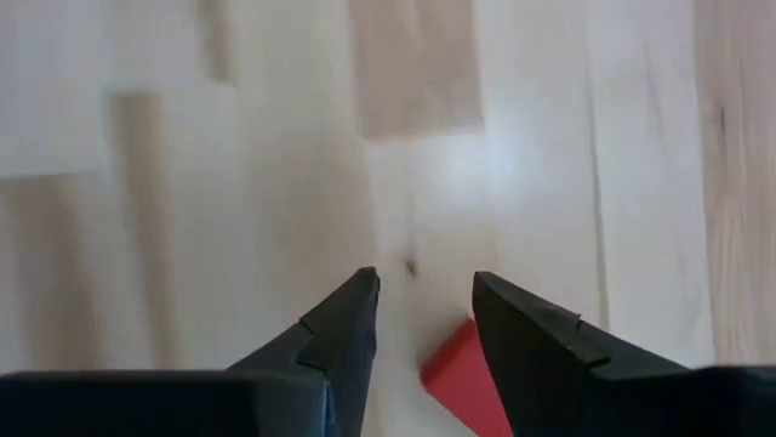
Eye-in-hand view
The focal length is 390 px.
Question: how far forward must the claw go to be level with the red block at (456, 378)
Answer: ~2.2 cm

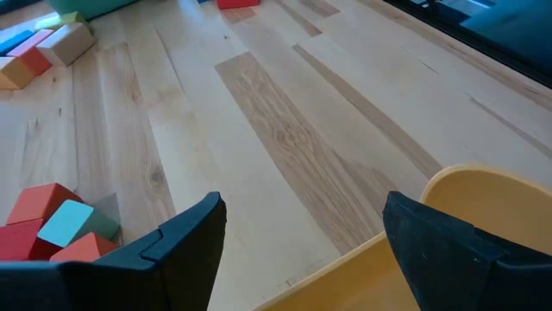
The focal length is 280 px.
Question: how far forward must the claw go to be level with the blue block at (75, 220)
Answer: ~6.9 cm

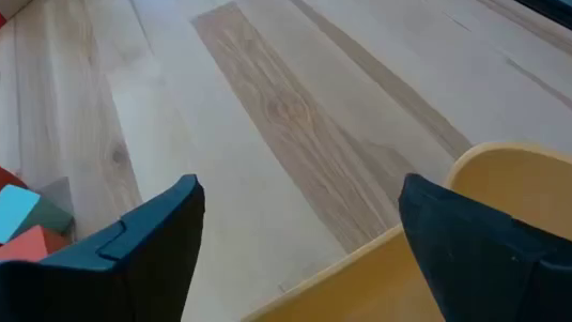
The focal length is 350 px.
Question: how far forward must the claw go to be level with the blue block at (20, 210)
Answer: ~6.9 cm

